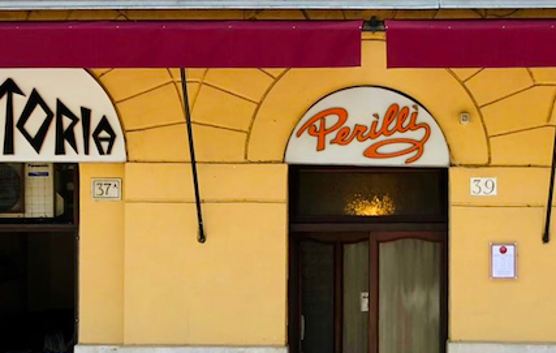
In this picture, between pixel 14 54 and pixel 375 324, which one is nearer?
pixel 14 54

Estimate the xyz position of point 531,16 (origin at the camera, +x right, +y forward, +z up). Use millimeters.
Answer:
(2185, 8751, 1382)

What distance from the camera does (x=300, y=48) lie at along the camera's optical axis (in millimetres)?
7808

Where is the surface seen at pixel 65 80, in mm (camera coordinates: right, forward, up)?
(-1876, 9353, 856)

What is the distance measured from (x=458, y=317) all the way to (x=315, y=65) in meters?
2.73

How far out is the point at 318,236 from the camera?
32.6 ft

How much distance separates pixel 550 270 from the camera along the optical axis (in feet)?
29.2

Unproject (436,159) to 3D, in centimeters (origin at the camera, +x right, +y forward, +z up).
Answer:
(140, 904, 15)

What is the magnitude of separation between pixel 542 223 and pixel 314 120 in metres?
2.20

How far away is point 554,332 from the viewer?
890 centimetres

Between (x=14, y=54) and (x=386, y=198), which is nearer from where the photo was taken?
(x=14, y=54)

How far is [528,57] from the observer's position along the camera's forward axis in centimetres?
760

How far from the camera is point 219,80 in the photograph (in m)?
9.17

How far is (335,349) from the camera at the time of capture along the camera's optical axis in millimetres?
10109

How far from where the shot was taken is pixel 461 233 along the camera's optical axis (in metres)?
8.99

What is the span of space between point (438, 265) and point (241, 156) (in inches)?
81.7

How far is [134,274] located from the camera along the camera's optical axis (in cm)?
918

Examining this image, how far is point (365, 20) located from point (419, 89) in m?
0.77

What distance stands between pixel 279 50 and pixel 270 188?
5.48ft

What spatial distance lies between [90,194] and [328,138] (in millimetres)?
2200
